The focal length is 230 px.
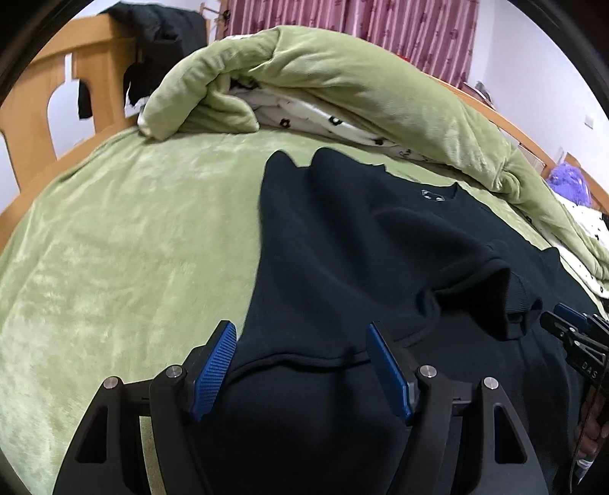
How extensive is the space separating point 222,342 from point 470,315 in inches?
8.51

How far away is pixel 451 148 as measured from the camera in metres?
0.385

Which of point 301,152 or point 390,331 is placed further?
point 301,152

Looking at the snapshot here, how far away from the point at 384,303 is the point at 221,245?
15.1 centimetres

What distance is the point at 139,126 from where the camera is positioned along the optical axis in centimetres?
40.5

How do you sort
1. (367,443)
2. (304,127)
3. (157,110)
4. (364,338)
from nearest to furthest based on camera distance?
(367,443) → (364,338) → (157,110) → (304,127)

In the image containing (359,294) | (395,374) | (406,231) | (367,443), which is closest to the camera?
(395,374)

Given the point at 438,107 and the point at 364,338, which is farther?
the point at 438,107

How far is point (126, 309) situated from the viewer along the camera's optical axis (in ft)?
0.498

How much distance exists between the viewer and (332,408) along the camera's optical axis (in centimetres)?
11.8

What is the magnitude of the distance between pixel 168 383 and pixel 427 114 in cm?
53.8

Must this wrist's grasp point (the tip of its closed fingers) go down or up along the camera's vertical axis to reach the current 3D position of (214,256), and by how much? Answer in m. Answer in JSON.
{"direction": "up", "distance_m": 0.043}

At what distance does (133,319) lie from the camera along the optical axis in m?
0.147

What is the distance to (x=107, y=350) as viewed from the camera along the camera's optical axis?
4.86 inches

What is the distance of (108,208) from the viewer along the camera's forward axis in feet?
0.754

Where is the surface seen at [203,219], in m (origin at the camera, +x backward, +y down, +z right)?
(-0.230, -0.049, -0.103)

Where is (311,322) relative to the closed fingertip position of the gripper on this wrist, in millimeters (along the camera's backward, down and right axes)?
(-22, 3, 7)

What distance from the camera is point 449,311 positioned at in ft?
0.597

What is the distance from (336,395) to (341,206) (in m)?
0.160

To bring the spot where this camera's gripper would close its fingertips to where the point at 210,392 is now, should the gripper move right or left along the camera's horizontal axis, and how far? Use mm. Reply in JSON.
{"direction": "left", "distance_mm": 34}

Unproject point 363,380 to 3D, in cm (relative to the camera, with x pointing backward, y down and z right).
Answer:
(-13.1, 7.2, 3.9)

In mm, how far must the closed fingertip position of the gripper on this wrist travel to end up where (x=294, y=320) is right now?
23

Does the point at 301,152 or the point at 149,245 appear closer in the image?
the point at 149,245

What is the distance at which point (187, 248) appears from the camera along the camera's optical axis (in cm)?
20.1

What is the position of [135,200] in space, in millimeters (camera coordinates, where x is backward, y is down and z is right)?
(-246, -87, -220)

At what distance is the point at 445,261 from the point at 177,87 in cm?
50.5

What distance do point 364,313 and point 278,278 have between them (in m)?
0.069
